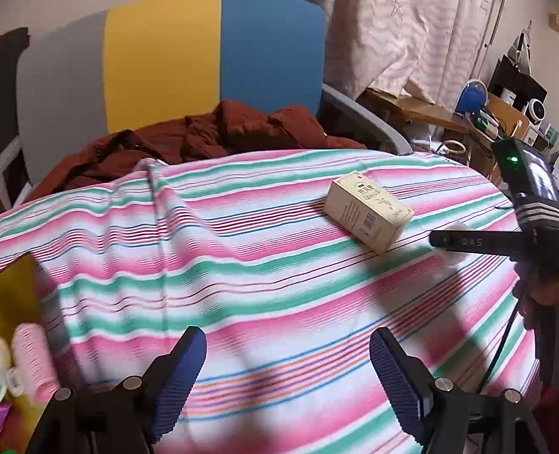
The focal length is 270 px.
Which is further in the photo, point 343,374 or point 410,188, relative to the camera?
point 410,188

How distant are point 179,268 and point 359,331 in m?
0.179

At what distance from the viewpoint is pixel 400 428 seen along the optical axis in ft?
0.496

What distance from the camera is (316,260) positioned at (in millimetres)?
278

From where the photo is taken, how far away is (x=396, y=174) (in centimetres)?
43.9

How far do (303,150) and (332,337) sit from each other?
315 mm

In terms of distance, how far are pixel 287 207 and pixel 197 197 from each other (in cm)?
11.6

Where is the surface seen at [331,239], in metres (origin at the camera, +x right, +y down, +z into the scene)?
(0.061, 0.014, 0.304)

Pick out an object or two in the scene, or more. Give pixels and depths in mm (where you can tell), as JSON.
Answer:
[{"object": "striped cloth", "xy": [250, 284], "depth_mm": 239}, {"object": "pink hair roller", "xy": [35, 354]}, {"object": "gold tray", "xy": [5, 288]}, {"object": "cream carton", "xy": [368, 213], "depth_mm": 286}]

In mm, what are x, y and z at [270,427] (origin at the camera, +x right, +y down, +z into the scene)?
(-8, 142, 149)

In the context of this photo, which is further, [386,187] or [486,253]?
[386,187]

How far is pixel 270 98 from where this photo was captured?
836 millimetres

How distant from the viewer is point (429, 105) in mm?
1020

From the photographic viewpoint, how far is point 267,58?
2.484 ft

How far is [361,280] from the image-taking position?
266 mm

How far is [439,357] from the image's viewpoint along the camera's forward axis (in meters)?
0.203

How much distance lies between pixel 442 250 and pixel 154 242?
0.319m

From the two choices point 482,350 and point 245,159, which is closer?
point 482,350
